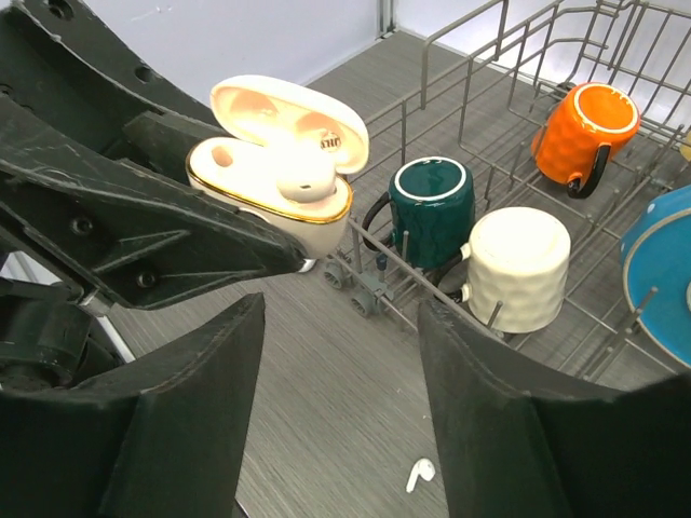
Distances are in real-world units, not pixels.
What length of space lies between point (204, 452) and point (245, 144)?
0.091 meters

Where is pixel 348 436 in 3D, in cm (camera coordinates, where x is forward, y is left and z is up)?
(39.4, -0.1, -16.7)

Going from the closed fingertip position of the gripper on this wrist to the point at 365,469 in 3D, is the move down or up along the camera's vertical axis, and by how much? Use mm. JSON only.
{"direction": "down", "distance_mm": 171}

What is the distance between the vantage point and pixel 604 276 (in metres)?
0.465

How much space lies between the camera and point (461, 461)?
0.095 metres

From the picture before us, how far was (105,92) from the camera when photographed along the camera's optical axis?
0.148 m

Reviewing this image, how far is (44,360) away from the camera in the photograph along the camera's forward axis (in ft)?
1.051

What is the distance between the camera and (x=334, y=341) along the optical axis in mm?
450

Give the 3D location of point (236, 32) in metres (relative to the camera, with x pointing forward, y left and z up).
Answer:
(0.663, 0.174, 0.356)

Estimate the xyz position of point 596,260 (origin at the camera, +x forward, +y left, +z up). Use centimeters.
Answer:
(47.8, -28.4, -0.3)

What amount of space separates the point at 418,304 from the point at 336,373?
4.61 inches

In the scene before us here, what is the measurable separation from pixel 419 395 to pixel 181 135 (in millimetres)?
342

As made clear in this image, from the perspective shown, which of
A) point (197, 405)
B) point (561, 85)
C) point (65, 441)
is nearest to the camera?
point (65, 441)

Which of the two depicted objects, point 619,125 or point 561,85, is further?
point 561,85

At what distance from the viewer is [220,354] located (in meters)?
0.100

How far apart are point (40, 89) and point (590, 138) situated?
0.476 m

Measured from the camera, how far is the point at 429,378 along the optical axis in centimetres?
13.2

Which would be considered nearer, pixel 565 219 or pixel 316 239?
pixel 316 239

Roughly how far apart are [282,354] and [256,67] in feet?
1.703

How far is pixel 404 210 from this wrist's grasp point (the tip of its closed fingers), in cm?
26.8

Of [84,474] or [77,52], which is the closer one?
[84,474]

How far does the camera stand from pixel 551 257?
0.338 meters

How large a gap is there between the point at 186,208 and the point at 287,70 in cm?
72.8

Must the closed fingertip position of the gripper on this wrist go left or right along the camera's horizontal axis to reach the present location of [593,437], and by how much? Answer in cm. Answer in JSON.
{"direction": "right", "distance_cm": 3.2}

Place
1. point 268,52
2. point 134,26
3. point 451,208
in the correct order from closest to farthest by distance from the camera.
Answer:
point 451,208 < point 134,26 < point 268,52

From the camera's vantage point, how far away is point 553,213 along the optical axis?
512mm

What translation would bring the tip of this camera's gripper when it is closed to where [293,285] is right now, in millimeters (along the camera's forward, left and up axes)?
(346, 60, -14)
